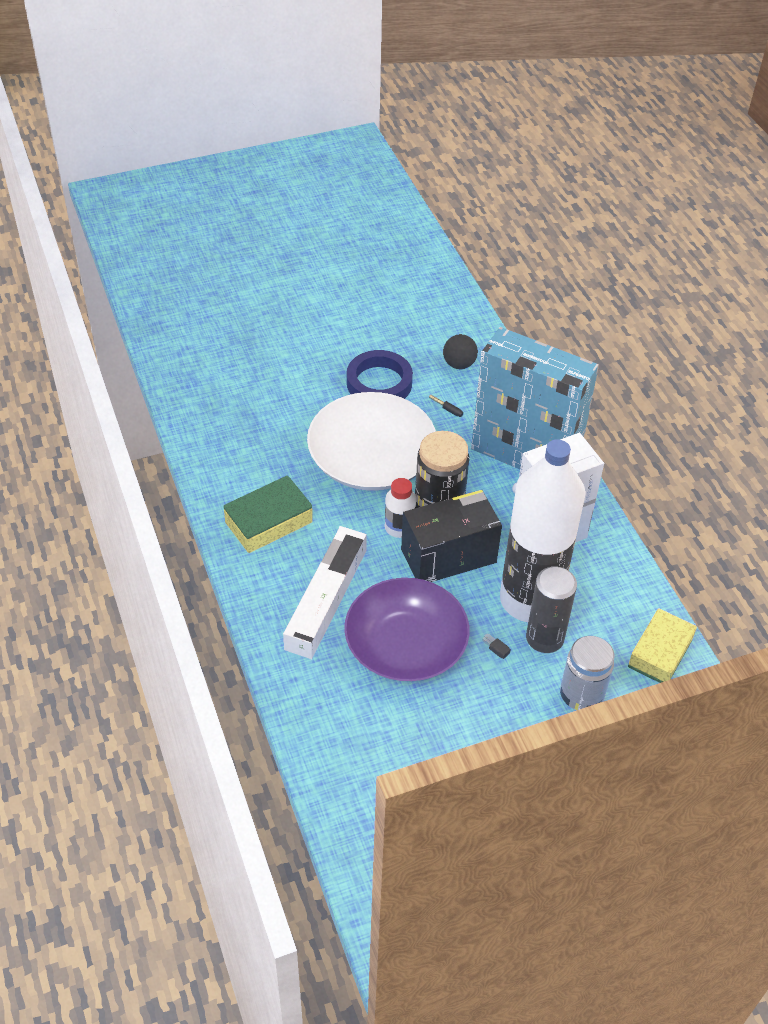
<question>Quick one: depth of the jar at (587, 672)? Round it.</question>
<answer>about 1.6 meters</answer>
<question>Out of the plug at (448, 406) and the sponge at (662, 646), which one is the farther away?</question>
<answer>the plug</answer>
<question>From the camera's viewpoint, is the spot at pixel (75, 148) closer in than the spot at pixel (448, 527)? Reply YES or NO.</question>
<answer>NO</answer>
<question>Work out how far the plug at (448, 406) is from the jar at (587, 672). Round it.</question>
<answer>about 0.6 meters</answer>
<question>What is the depth value of the spot at pixel (614, 847)? Round it.</question>
<answer>about 1.2 meters</answer>
<question>Length of the straight line joining the sponge at (662, 646) and the bowl at (368, 439)? Round it.</question>
<answer>about 0.6 meters</answer>
<question>whether the spot at pixel (457, 476) is farther from the viewer than the spot at pixel (591, 417)
Reply YES or NO.</question>
<answer>NO</answer>
<question>I'd like the distance from the camera to the bowl at (368, 439). Round it.</question>
<answer>about 2.0 meters</answer>
